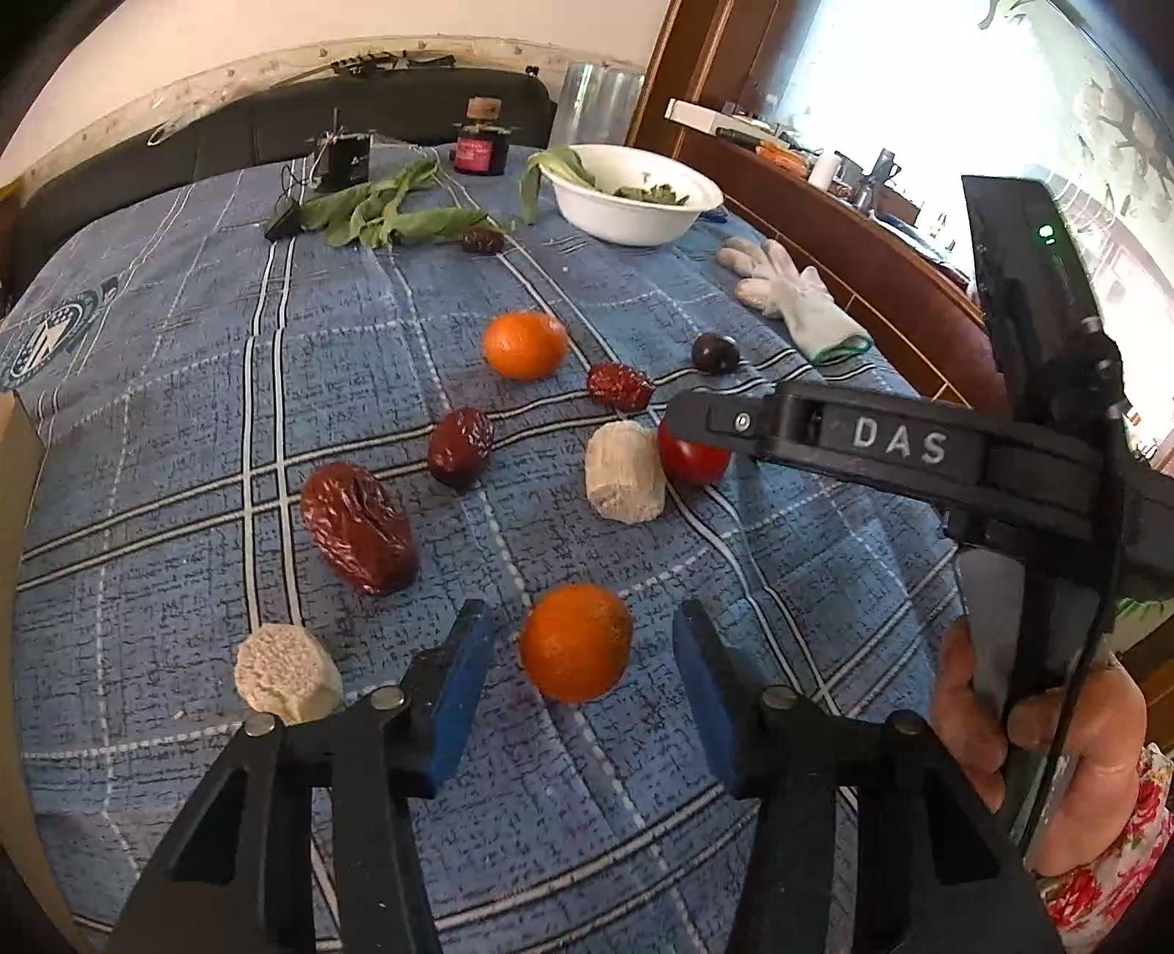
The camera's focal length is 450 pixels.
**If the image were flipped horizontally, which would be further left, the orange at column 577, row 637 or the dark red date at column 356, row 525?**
The orange

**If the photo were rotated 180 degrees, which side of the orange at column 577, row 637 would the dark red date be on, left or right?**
Right

